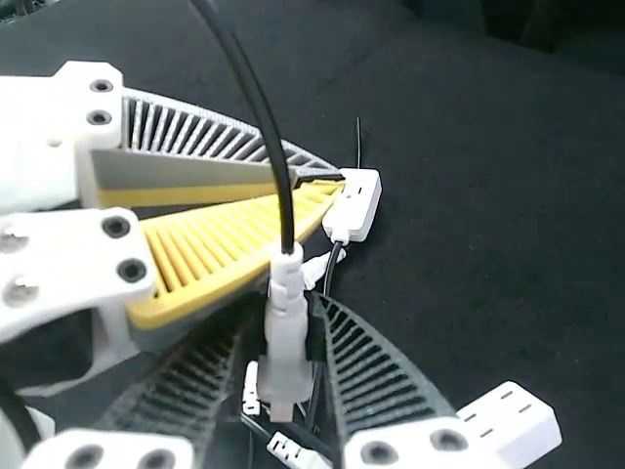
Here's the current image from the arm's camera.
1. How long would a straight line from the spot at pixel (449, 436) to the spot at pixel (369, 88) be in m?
~0.324 m
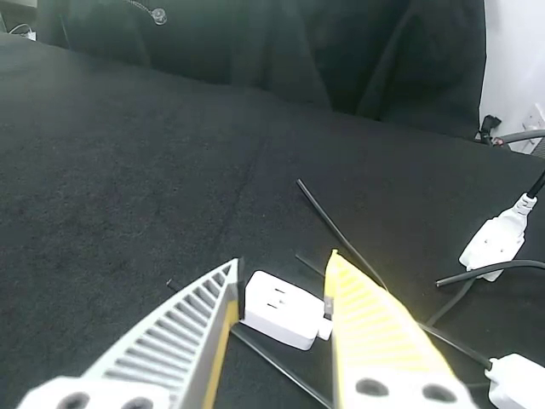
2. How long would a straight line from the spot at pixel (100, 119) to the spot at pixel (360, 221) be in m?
~0.258 m
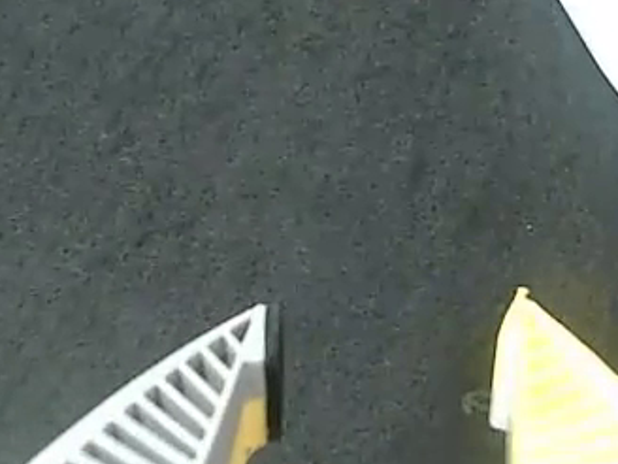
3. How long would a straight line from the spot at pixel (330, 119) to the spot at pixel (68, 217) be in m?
~0.062 m
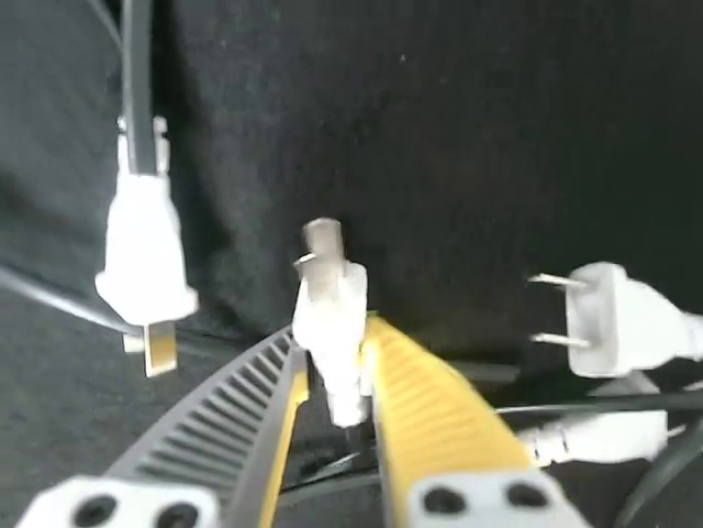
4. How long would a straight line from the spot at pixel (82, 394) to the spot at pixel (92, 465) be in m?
~0.028 m
